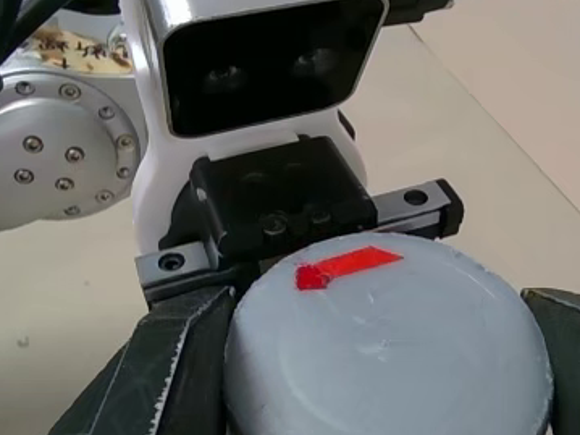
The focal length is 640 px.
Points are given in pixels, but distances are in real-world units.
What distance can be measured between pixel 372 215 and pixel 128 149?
0.103 metres

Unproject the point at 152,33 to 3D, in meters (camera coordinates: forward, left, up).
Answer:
(0.111, 0.023, 0.031)

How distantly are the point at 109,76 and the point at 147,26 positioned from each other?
0.308ft

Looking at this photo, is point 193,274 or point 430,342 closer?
point 430,342

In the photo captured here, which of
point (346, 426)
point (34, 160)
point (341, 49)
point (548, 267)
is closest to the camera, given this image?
point (346, 426)

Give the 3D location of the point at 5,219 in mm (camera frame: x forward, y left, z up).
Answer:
(217, 94, -1)

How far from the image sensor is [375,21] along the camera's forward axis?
0.394 feet

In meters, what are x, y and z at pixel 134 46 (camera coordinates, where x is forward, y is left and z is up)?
(0.124, 0.029, 0.032)

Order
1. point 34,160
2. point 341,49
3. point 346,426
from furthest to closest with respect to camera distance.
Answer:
point 34,160, point 341,49, point 346,426

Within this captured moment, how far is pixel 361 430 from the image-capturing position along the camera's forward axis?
0.080 m

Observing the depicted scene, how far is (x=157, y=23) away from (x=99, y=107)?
0.337ft

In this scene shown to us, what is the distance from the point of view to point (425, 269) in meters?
0.102

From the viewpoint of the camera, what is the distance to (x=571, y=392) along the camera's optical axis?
0.084 m

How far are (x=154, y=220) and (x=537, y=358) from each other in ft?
0.340

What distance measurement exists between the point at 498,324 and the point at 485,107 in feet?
1.498

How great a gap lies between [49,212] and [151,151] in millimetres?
85

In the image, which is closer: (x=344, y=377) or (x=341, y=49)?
(x=344, y=377)

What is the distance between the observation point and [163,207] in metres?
0.161

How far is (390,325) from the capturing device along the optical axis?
0.303 ft

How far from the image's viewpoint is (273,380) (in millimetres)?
87

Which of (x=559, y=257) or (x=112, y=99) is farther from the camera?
(x=559, y=257)

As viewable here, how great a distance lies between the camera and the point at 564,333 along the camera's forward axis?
0.290 feet

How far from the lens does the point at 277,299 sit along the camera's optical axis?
0.099 m
